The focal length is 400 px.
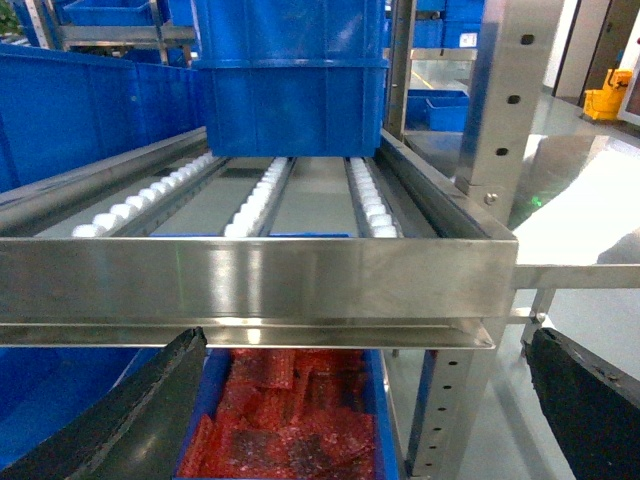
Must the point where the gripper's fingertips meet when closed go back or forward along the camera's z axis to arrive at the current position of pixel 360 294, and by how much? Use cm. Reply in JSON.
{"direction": "forward", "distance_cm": 20.3}

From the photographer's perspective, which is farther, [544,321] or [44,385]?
[544,321]

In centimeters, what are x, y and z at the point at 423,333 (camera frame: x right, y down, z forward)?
(7.9, 6.9, 32.6)

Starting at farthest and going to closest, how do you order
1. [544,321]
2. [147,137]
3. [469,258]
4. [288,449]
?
[544,321]
[147,137]
[288,449]
[469,258]

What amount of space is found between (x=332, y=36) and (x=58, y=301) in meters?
0.58

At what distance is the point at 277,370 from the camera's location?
32.82 inches

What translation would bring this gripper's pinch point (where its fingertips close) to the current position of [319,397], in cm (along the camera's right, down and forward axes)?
(-2.2, 27.5, 70.2)

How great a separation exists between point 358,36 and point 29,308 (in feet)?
1.99

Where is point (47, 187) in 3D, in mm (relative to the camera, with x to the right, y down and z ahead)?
(-311, -69, 445)

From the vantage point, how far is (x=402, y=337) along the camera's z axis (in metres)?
0.33

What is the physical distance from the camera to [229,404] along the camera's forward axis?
78.2cm

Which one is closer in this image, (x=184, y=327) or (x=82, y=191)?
(x=184, y=327)

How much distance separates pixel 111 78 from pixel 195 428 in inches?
23.92

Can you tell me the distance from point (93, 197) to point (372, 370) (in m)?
0.53

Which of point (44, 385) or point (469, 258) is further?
point (44, 385)

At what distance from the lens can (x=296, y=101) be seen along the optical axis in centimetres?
71.6

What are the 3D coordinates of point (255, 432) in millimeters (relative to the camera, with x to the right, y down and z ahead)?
(-121, 316, 688)

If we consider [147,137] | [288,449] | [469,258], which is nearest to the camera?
[469,258]

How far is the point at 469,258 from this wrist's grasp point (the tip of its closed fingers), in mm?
216

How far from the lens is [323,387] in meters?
0.83

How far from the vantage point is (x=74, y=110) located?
0.58 metres

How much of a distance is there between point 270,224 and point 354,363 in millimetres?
484

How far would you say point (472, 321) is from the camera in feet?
1.08

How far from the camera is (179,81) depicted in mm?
940

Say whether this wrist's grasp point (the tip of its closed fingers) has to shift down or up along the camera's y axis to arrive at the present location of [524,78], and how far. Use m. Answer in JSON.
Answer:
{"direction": "up", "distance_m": 0.174}

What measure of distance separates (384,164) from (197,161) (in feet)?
1.13

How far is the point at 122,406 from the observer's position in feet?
0.23
